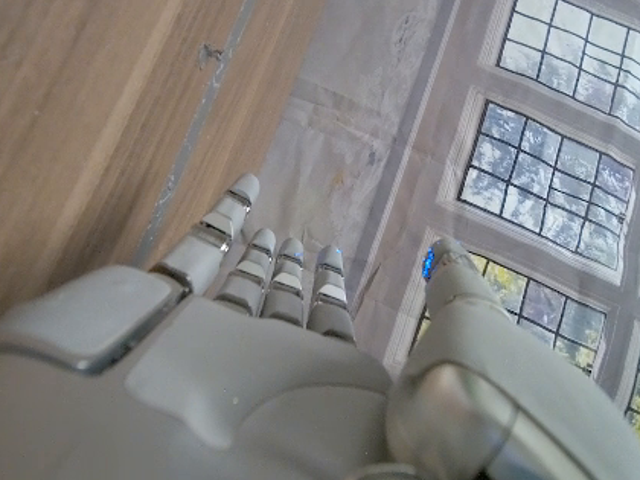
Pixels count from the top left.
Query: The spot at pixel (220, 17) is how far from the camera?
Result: Around 22.1cm
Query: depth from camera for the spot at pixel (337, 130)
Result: Around 53.3cm
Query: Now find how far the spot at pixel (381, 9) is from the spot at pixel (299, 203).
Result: Around 34.5cm
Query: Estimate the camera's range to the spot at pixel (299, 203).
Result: Around 50.6cm
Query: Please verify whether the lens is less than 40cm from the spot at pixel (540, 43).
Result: No
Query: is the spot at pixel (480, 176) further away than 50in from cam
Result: No
